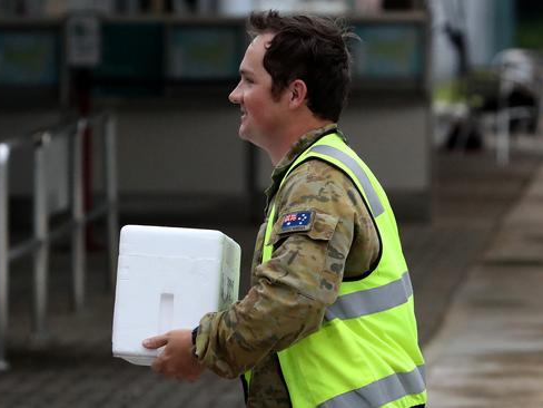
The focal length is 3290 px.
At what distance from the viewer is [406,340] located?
6.09 metres

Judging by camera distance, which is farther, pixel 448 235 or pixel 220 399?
pixel 448 235

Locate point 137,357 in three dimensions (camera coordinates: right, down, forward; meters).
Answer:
(-0.25, 0.28, 6.08)

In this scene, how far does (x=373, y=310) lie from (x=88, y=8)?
20.5 meters

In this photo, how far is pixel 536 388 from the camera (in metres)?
14.3

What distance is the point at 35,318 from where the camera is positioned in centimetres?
1628

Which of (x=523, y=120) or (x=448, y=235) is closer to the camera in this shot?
(x=448, y=235)

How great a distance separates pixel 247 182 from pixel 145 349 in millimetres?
20173

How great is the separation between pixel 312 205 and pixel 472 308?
42.8 ft

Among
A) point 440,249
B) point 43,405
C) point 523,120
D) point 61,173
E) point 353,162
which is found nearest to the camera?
point 353,162

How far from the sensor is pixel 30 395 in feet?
45.6

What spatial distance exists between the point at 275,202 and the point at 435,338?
1080 cm

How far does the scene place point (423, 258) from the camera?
22599 mm

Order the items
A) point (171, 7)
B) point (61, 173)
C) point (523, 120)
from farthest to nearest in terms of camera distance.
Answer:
point (523, 120) > point (171, 7) > point (61, 173)

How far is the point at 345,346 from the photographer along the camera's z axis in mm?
5896

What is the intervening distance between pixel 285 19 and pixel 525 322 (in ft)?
39.0

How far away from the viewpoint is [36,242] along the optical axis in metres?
16.0

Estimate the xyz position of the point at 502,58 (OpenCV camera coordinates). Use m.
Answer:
(4.29, -2.70, 61.05)

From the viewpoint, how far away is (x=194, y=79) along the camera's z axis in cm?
2645

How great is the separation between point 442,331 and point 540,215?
37.5 ft

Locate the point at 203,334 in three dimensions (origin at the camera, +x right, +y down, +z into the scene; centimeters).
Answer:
(-12, 23, 586)

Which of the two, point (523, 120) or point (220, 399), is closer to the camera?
point (220, 399)

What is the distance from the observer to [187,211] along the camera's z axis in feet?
86.4
